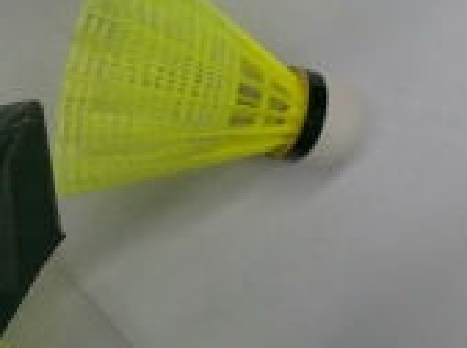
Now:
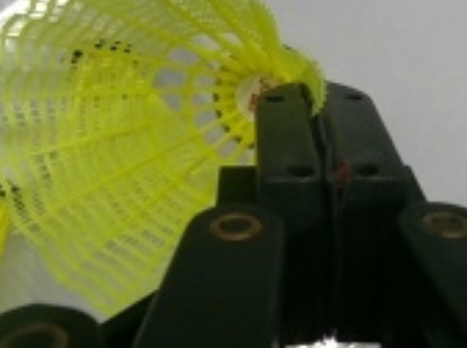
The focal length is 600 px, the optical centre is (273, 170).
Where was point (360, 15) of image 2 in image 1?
hidden
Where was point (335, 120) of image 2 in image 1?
on the gripper
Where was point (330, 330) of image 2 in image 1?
on the gripper
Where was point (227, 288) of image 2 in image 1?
on the gripper
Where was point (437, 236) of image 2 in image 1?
on the gripper
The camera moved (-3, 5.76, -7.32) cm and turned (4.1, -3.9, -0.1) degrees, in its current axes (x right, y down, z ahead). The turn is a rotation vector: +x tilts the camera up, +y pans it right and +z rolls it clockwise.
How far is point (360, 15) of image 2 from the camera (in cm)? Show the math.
In image 1: hidden, so can't triangulate
Estimated depth ≈ 25.2 cm
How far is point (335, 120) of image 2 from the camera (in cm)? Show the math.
In image 1: it moves with the camera, so can't triangulate
Estimated depth ≈ 10.6 cm
